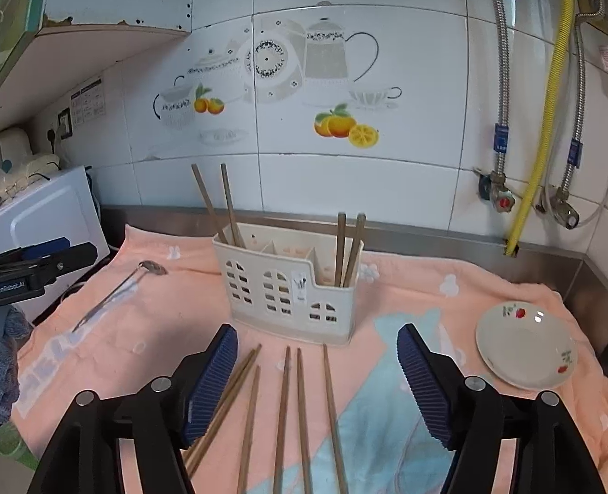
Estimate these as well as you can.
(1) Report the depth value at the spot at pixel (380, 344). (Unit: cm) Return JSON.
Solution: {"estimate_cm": 38.1}
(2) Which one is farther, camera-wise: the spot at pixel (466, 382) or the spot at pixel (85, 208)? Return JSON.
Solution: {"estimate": "spot at pixel (85, 208)"}
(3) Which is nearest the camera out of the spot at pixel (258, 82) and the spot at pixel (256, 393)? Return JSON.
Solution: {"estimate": "spot at pixel (256, 393)"}
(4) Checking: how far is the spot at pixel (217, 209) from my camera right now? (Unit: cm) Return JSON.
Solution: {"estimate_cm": 53.8}
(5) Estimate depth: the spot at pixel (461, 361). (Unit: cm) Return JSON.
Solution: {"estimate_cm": 33.8}
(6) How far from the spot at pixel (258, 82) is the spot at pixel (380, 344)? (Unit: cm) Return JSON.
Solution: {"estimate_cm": 44.7}
